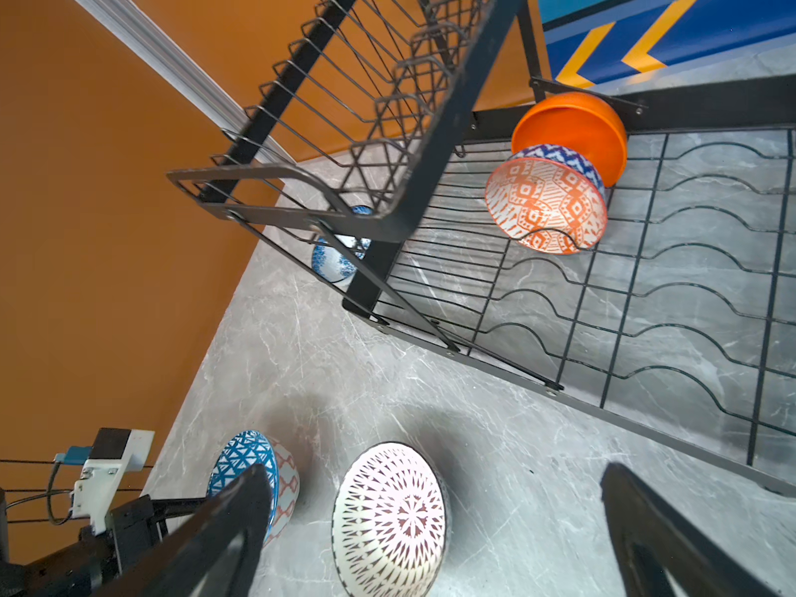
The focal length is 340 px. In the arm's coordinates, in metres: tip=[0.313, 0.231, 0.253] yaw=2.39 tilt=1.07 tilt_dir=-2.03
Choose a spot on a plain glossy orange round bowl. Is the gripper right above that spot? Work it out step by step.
Plain glossy orange round bowl: pixel (574, 130)
Spot straight below the gripper: (567, 491)
Offset right in the image: about 0.078 m
Offset up in the image: about 0.290 m
Image right, in the arm's axes = (cos(yaw), sin(yaw)) = (cos(2.39), sin(2.39)) = (-0.731, 0.683)
Image up, in the arm's axes = (-sin(yaw), cos(yaw)) = (-0.683, -0.731)
Move = offset right * image right + offset up * image up = 0.078 * (-0.731, 0.683) + 0.290 * (-0.683, -0.731) = (-0.255, -0.159) m
Target = tip + move = (0.313, 0.231) + (-0.255, -0.159) = (0.058, 0.072) m
Length of the move = sqrt((-0.255)^2 + (-0.159)^2) = 0.301 m
Lined up (within 0.02 m)? 0.301 >= 0.02, so no
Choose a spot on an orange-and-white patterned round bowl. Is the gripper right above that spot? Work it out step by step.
Orange-and-white patterned round bowl: pixel (544, 205)
Spot straight below the gripper: (567, 491)
Offset right in the image: about 0.033 m (measured in the arm's xy plane; from this camera angle, the point appears left of the landing spot)
Offset up in the image: about 0.255 m
Image right, in the arm's axes = (cos(yaw), sin(yaw)) = (cos(2.39), sin(2.39)) = (-0.731, 0.683)
Image up, in the arm's axes = (-sin(yaw), cos(yaw)) = (-0.683, -0.731)
Move = offset right * image right + offset up * image up = 0.033 * (-0.731, 0.683) + 0.255 * (-0.683, -0.731) = (-0.198, -0.164) m
Target = tip + move = (0.313, 0.231) + (-0.198, -0.164) = (0.115, 0.067) m
Length of the move = sqrt((-0.198)^2 + (-0.164)^2) = 0.257 m
Lined up (within 0.02 m)? 0.257 >= 0.02, so no
